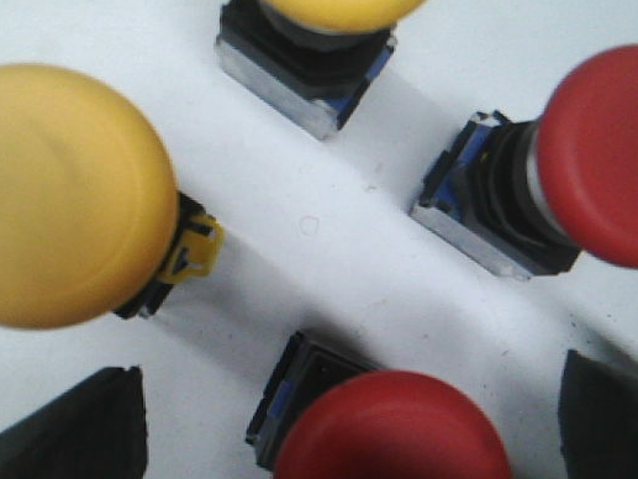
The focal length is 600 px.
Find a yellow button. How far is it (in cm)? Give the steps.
Pixel: (67, 194)
Endpoints: (66, 70), (66, 324)
Size in pixels = 324 − 70 = 254 px
Real size ≈ 3.6 cm
Depth = focal length × real size / size in pixels = 600 × 3.6 / 254 = 8.5 cm
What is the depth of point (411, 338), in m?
0.171
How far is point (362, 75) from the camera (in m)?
0.140
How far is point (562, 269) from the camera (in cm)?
14.3
